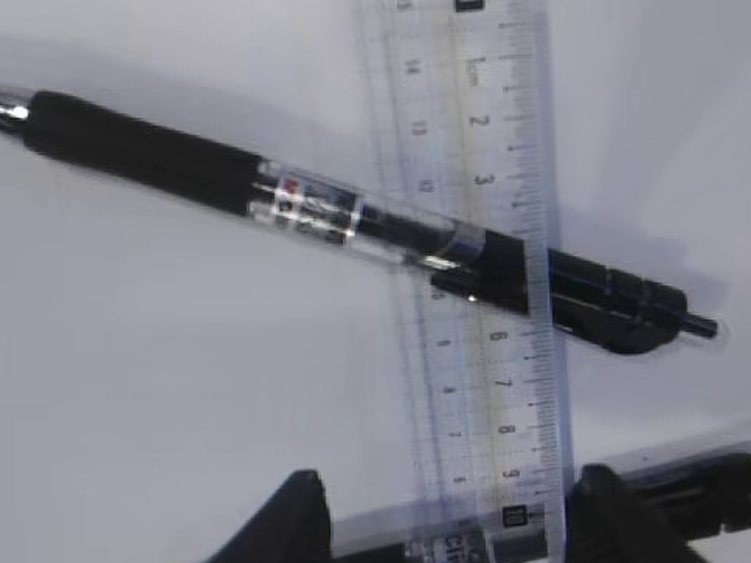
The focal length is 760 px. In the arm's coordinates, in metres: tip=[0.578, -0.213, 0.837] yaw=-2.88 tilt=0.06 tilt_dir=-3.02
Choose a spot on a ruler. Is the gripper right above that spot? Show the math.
Ruler: pixel (481, 345)
Going straight down, the gripper lands at: (428, 372)
Offset right in the picture ≈ 0.010 m
Offset up in the picture ≈ 0.007 m
Picture right, in the arm's axes = (cos(yaw), sin(yaw)) = (cos(-2.88), sin(-2.88)) = (-0.966, -0.259)
Picture up, in the arm's axes = (-sin(yaw), cos(yaw)) = (0.259, -0.966)
Move = offset right × picture right + offset up × picture up = 0.010 × (-0.966, -0.259) + 0.007 × (0.259, -0.966) = (-0.008, -0.009) m
Goal = tip + move = (0.578, -0.213) + (-0.008, -0.009) = (0.570, -0.222) m
Distance to move = √((-0.008)² + (-0.009)²) = 0.012 m
Lined up (within 0.02 m)? 0.012 < 0.02, so yes
